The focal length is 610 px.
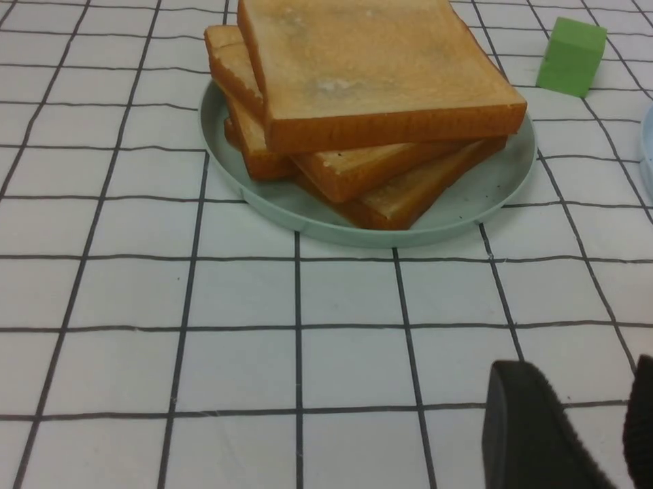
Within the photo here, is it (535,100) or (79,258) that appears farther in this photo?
(535,100)

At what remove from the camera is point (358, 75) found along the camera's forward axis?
0.28 m

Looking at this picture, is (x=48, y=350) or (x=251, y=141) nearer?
(x=48, y=350)

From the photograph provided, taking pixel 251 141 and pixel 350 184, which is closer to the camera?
pixel 350 184

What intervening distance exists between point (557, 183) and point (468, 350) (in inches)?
5.28

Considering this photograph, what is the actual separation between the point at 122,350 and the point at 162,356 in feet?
0.05

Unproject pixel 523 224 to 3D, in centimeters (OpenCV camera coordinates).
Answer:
(10.3, -1.1, 32.0)

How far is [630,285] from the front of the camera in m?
0.30

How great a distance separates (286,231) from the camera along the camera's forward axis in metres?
0.30

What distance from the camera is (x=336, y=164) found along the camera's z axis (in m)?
0.26

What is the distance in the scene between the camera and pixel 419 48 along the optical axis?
0.999 ft

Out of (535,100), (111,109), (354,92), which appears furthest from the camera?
(535,100)

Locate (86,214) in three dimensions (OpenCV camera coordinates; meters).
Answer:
(-0.116, -0.015, 0.303)

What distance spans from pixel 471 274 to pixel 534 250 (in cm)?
4.0

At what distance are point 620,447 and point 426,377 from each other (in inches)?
3.11

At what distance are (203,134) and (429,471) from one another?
20.2cm

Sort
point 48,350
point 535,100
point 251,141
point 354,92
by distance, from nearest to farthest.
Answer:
point 48,350 < point 354,92 < point 251,141 < point 535,100

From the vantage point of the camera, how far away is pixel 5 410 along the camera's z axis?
0.23 m

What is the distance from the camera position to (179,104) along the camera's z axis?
1.213 feet

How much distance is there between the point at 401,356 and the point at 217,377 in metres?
0.08

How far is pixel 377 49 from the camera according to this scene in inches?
11.78

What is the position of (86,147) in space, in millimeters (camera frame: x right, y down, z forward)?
(-129, -52, 336)

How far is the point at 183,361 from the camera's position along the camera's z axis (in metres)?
0.25
